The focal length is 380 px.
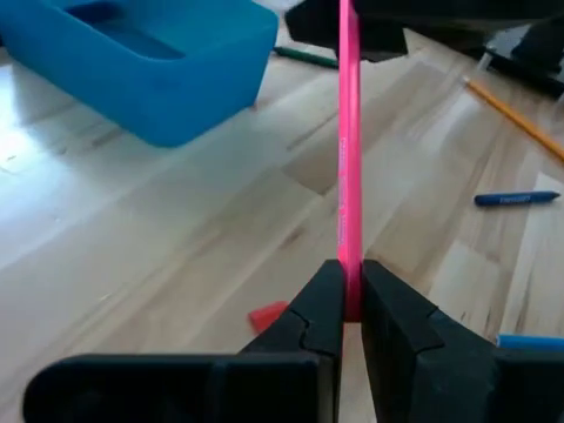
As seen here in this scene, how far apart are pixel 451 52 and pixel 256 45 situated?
0.34m

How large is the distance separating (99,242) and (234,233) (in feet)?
0.23

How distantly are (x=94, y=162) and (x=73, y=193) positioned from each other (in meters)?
0.03

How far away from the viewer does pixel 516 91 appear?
0.44 meters

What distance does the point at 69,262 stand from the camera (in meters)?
0.20

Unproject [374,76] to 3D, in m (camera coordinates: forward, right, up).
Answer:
(0.396, 0.098, 0.143)

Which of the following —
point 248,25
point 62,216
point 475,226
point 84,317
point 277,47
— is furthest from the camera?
point 277,47

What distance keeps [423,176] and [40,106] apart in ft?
0.92

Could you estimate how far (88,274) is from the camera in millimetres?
198

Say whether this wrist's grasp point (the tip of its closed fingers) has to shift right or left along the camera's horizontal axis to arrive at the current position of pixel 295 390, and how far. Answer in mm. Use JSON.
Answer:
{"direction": "left", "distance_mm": 20}

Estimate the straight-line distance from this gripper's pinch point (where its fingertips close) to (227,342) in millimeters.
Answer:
99

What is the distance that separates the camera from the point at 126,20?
375mm

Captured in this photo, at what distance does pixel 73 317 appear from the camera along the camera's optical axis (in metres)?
0.18

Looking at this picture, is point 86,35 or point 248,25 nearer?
point 86,35

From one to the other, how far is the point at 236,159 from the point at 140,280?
0.360 feet

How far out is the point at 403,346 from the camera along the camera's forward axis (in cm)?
6.1

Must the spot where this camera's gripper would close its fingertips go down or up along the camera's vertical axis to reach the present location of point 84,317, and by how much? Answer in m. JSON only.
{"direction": "down", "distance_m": 0.029}

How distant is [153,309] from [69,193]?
0.303 ft

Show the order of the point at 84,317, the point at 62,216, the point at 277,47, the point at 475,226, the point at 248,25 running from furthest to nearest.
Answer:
1. the point at 277,47
2. the point at 248,25
3. the point at 475,226
4. the point at 62,216
5. the point at 84,317

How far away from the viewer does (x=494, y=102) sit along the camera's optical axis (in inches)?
15.69

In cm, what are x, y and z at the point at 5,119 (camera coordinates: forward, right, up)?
(26.4, -17.8, 6.0)

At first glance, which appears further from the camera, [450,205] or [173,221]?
[450,205]

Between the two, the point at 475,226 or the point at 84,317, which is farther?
the point at 475,226

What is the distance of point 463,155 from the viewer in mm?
323

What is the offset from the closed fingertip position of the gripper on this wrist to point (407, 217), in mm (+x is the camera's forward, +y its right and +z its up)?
(151, 66, 15)

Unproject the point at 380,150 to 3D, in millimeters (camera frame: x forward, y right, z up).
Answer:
(307, 81, 50)

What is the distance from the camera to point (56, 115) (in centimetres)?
27.4
